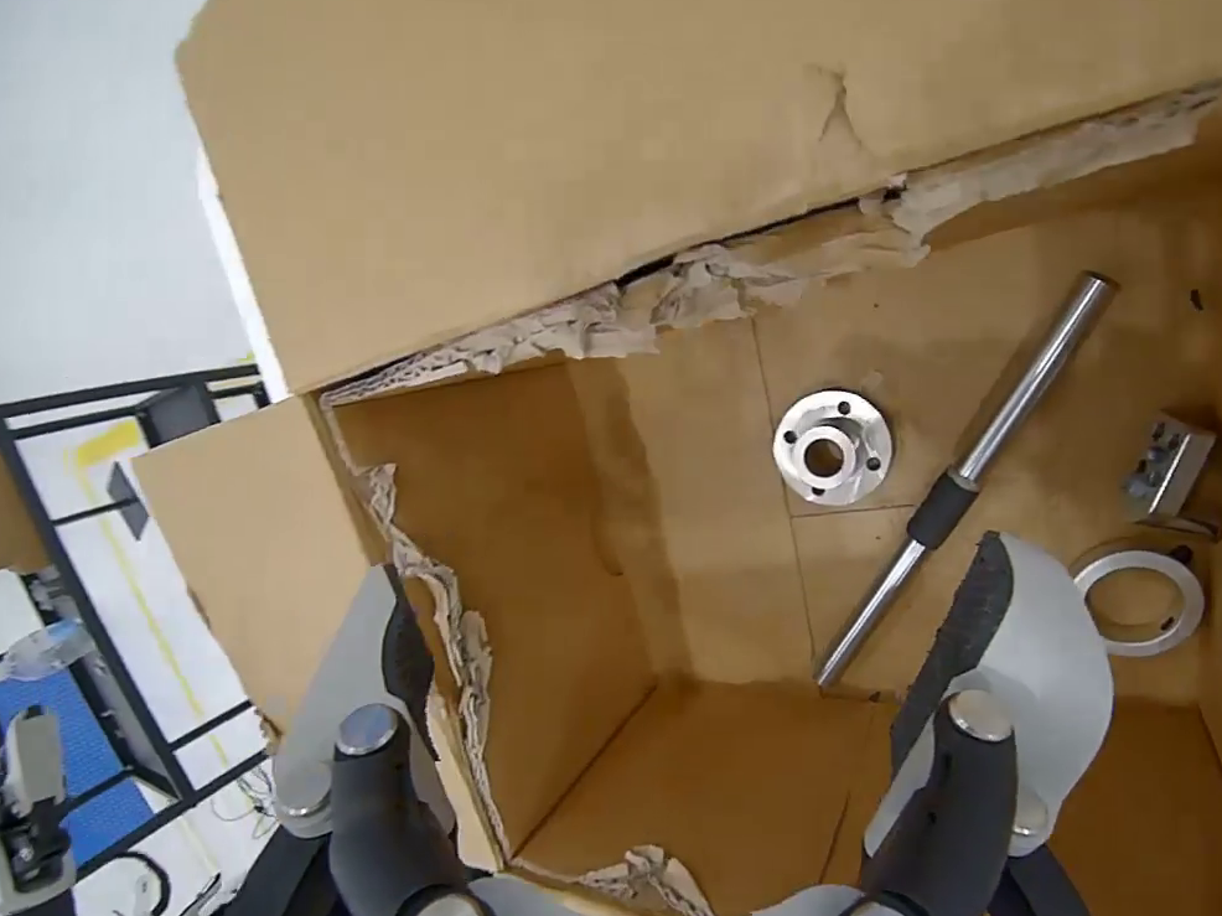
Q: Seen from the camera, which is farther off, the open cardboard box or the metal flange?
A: The metal flange is more distant.
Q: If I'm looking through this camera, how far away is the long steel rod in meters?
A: It's 0.25m away.
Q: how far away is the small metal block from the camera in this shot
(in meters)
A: Approximately 0.21m.
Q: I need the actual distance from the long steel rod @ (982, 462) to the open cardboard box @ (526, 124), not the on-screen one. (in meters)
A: Somewhere around 0.21m.
